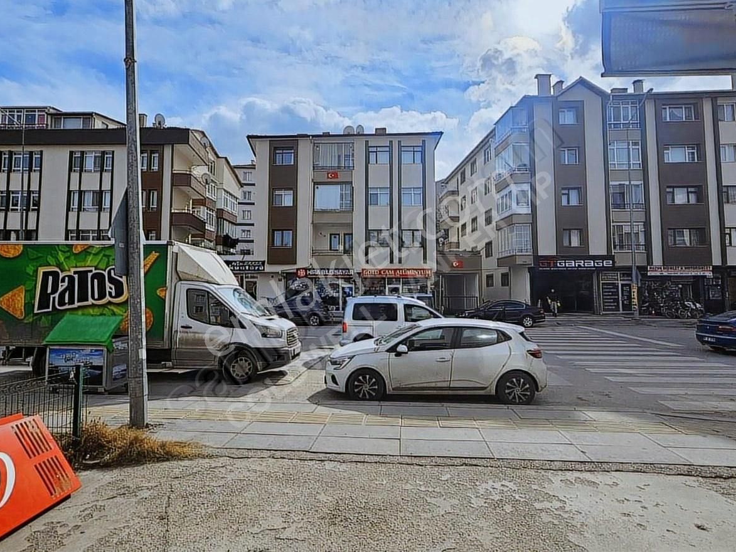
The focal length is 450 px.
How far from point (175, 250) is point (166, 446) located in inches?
217

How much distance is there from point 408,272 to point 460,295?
8.96 metres

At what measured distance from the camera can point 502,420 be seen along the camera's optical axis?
6.68m

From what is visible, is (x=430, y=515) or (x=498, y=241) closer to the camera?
(x=430, y=515)

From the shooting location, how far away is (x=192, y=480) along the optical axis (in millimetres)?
4436

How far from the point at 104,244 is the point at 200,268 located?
203 centimetres

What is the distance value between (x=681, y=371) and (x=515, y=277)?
73.4 feet

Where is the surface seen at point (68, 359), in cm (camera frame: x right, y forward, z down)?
(-569, 851, 159)

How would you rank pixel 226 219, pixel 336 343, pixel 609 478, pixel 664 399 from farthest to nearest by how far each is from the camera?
pixel 226 219
pixel 336 343
pixel 664 399
pixel 609 478

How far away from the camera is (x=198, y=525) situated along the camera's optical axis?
3.57 m

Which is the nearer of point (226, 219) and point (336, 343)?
point (336, 343)

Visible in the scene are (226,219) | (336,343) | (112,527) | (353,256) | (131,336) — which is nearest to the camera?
(112,527)

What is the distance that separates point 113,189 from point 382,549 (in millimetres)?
36020

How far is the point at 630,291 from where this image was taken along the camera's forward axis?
31781mm

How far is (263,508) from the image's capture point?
3859 mm

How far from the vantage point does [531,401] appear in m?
7.81

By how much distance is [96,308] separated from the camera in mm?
9370

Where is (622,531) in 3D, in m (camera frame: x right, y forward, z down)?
(2.00, 3.53, 2.01)

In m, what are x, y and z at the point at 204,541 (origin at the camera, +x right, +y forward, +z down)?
(-1.22, 3.33, 1.97)

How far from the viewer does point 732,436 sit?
610 cm

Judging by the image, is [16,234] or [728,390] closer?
[728,390]

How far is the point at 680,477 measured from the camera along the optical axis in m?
4.65

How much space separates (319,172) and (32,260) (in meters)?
25.1
